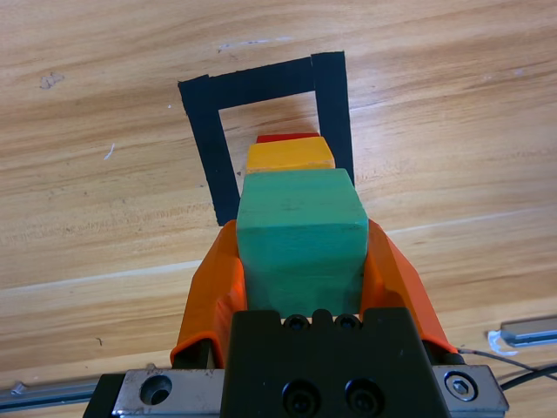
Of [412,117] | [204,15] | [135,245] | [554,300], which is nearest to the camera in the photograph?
[204,15]

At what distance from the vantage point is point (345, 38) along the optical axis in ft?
0.653

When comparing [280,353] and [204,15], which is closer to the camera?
[280,353]

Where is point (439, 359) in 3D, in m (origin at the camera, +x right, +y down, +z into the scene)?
(0.042, 0.039, 0.089)

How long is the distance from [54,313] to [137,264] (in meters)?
0.096

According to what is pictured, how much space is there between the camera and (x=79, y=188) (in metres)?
0.240

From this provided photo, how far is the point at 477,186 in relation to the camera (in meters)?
0.242

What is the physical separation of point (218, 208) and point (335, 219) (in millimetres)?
145

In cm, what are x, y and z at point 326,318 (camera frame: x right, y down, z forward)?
(1.3, 2.7, 8.8)

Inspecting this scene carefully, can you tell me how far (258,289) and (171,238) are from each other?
0.493 feet

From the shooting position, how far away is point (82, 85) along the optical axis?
0.688 feet

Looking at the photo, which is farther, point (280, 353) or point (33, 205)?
point (33, 205)

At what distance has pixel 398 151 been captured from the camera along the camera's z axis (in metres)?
0.230

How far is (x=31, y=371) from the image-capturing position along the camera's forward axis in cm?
32.5

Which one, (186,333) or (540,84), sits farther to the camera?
(540,84)

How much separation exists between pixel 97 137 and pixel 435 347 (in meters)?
0.226

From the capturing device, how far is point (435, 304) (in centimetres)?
29.2

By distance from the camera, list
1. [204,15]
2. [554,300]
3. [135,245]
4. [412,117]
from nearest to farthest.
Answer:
[204,15], [412,117], [135,245], [554,300]

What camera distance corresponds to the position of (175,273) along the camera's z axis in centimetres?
27.5

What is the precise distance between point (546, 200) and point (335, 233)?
0.221m

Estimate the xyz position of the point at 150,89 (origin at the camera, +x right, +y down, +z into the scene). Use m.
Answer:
(-0.079, -0.076, 0.211)

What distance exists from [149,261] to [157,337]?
83 millimetres

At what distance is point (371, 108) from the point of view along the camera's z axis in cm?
21.7
